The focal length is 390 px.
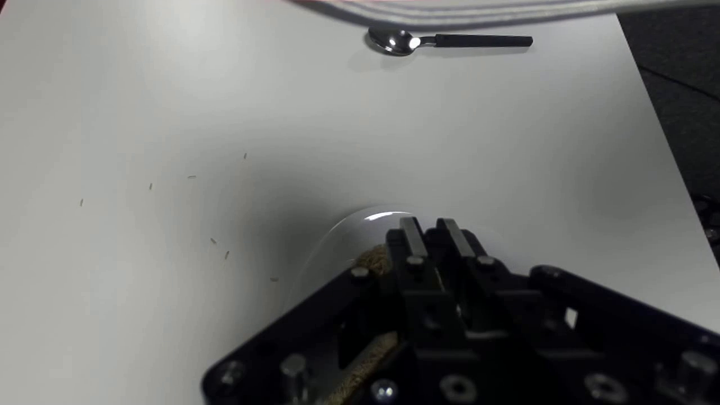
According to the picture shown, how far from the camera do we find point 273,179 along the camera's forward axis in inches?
14.89

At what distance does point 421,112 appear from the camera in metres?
0.411

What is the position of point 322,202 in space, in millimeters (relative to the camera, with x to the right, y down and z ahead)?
(-31, 1, 369)

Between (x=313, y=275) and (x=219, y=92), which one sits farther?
(x=219, y=92)

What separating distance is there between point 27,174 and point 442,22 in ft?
1.556

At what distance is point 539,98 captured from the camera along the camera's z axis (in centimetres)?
42.0

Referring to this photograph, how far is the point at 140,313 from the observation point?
0.327 meters

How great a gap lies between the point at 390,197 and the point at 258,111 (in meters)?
0.170

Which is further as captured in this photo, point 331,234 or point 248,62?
point 248,62

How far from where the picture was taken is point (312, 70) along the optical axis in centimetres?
43.2

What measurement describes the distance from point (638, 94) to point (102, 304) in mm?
574

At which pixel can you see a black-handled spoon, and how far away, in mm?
[483,40], 447 mm

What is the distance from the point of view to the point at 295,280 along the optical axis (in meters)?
0.339

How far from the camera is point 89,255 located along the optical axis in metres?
0.347

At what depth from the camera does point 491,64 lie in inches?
17.26

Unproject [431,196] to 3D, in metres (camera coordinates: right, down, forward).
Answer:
(0.074, -0.005, 0.372)

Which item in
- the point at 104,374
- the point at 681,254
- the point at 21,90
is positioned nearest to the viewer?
the point at 104,374

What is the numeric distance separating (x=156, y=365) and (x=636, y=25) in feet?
6.376
